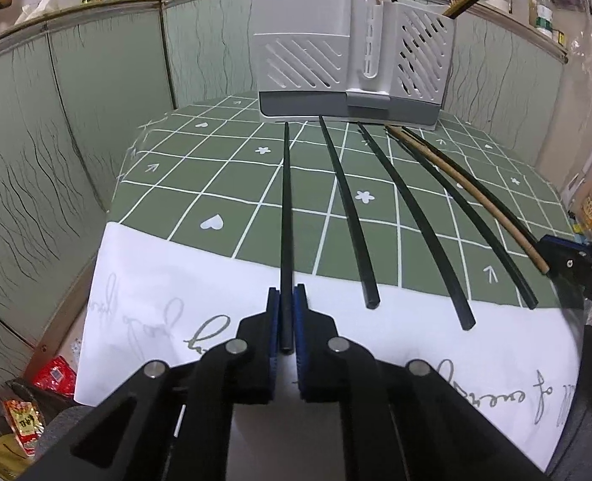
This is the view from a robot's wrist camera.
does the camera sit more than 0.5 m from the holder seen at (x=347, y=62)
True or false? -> False.
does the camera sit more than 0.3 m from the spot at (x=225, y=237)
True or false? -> False.
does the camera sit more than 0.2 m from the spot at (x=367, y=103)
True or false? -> True.
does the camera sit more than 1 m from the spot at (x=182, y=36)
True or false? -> False.
